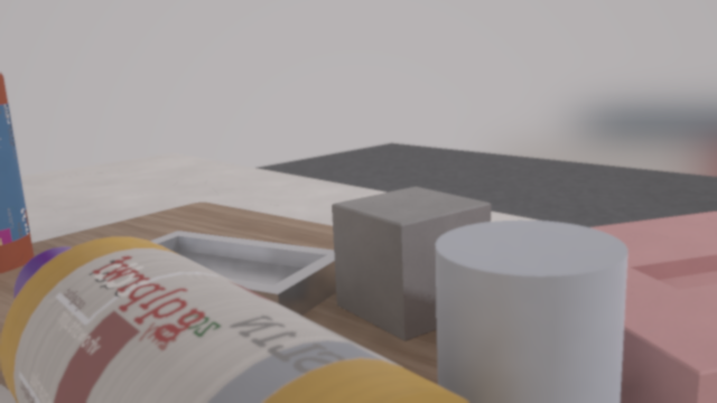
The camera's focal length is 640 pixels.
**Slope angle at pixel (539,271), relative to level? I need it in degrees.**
1

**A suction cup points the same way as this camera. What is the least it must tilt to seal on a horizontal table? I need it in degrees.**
77

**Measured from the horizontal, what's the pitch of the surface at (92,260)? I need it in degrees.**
14

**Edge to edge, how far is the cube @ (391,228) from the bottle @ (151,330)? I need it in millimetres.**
68

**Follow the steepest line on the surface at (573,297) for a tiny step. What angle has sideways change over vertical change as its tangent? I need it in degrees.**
0

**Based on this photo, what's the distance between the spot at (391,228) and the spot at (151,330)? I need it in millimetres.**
122

